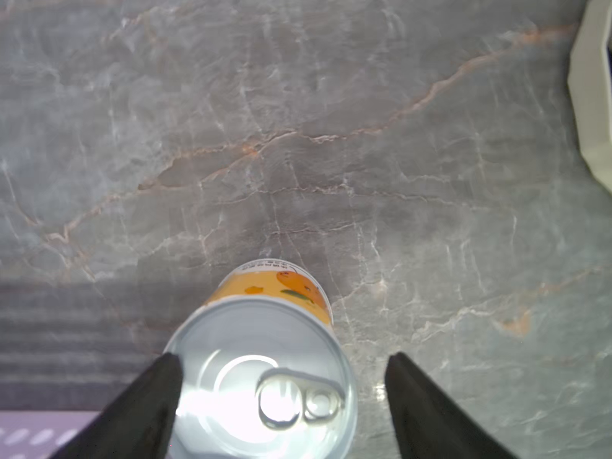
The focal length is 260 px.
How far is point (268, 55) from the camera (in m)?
0.141
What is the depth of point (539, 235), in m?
0.143
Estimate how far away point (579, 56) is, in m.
0.134
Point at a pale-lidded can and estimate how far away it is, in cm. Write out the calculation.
Pixel: (269, 396)
Opposite edges: (180, 358), (347, 358)
Size in pixels = 347 - 180 = 167 px
Physical size ≈ 5.9 cm
Depth = focal length · physical size / size in pixels = 260 · 5.9 / 167 = 9.2 cm
